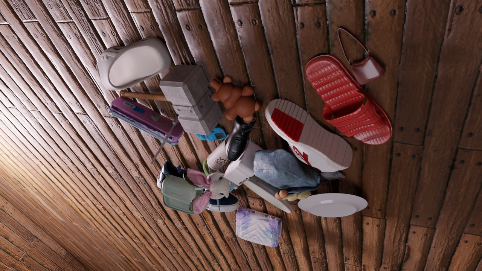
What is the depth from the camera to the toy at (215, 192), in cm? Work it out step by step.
Edge pixels: (187, 169), (222, 210)
True size parallel to the image plane ≈ 16.1 cm
Apparent size = √((222 − 187)² + (210 − 169)²) = 54 px
Focal length ≈ 350 px
Depth = focal length × true size / apparent size = 350 × 16.1 / 54 = 104.4 cm
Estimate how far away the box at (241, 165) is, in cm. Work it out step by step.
Edge pixels: (259, 146), (231, 181)
True size parallel to the image plane ≈ 12.4 cm
Apparent size = √((259 − 231)² + (181 − 146)²) = 45 px
Depth = focal length × true size / apparent size = 350 × 12.4 / 45 = 96.4 cm
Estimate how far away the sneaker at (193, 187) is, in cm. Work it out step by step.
Edge pixels: (156, 183), (238, 201)
True size parallel to the image plane ≈ 27.7 cm
Apparent size = √((238 − 156)² + (201 − 183)²) = 84 px
Depth = focal length × true size / apparent size = 350 × 27.7 / 84 = 115.4 cm
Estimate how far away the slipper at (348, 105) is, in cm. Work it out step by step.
Edge pixels: (308, 60), (382, 143)
True size parallel to the image plane ≈ 22.8 cm
Apparent size = √((382 − 308)² + (143 − 60)²) = 111 px
Depth = focal length × true size / apparent size = 350 × 22.8 / 111 = 71.9 cm
